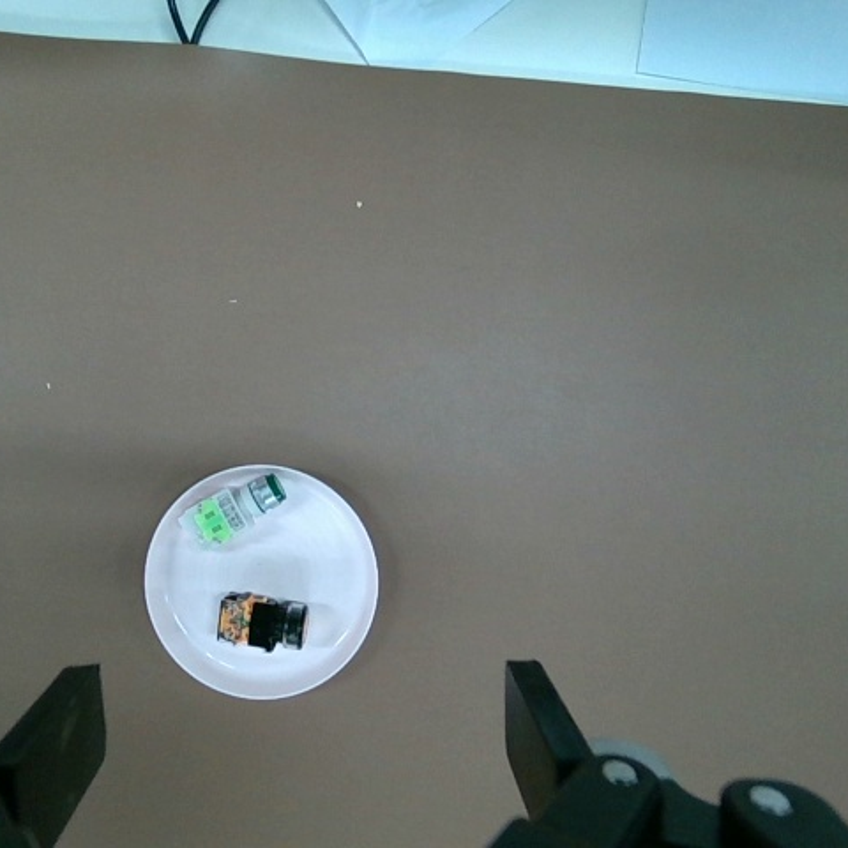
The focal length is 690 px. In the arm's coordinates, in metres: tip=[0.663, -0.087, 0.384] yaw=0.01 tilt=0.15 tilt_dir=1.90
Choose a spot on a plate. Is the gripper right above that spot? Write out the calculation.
Plate: pixel (306, 552)
Going straight down, the gripper lands at: (354, 514)
Error right in the image: about -0.039 m
Error up in the image: about -0.031 m
Image right, in the arm's axes = (cos(yaw), sin(yaw)) = (cos(0.01), sin(0.01)) = (1.000, 0.010)
Image up, in the arm's axes = (-sin(yaw), cos(yaw)) = (-0.010, 1.000)
Move = error right * image right + error up * image up = -0.039 * (1.000, 0.010) + (-0.031) * (-0.010, 1.000) = (-0.039, -0.031) m
New position = tip + move = (0.663, -0.087) + (-0.039, -0.031) = (0.624, -0.118) m
Distance to move = sqrt((-0.039)^2 + (-0.031)^2) = 0.050 m
Lined up (within 0.02 m)? 0.050 >= 0.02, so no
